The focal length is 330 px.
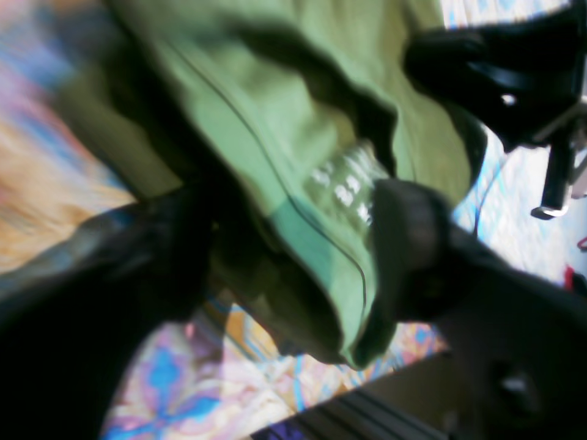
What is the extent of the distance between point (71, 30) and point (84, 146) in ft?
0.137

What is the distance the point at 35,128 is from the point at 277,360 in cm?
16.0

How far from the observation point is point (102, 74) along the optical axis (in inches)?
5.01

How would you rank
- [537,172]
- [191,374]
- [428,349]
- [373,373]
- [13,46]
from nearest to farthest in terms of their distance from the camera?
[13,46] → [191,374] → [373,373] → [428,349] → [537,172]

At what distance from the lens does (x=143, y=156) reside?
12.6 cm

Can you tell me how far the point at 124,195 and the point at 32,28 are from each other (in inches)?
2.48

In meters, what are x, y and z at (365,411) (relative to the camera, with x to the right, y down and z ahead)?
(0.080, 0.211, 0.360)

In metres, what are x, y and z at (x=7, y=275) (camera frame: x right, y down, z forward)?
(-0.099, 0.019, 0.116)

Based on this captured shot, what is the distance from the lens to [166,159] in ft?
0.419

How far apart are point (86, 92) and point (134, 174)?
0.035 m

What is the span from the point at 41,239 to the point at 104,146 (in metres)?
0.040

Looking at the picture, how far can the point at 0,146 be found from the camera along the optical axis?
113 millimetres

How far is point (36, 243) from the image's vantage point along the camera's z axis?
0.121 m

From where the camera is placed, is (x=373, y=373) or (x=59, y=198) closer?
(x=59, y=198)

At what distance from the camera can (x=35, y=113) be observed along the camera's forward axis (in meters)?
0.118

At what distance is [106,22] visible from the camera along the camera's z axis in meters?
0.129

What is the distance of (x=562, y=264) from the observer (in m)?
0.629

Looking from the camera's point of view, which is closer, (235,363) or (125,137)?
(125,137)

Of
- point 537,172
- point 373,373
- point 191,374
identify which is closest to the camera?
point 191,374

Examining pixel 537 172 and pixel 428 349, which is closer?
pixel 428 349

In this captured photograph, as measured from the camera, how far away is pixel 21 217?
11.8 cm

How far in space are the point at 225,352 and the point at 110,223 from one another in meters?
0.085

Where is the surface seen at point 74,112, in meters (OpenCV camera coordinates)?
(-0.080, -0.040, 0.125)
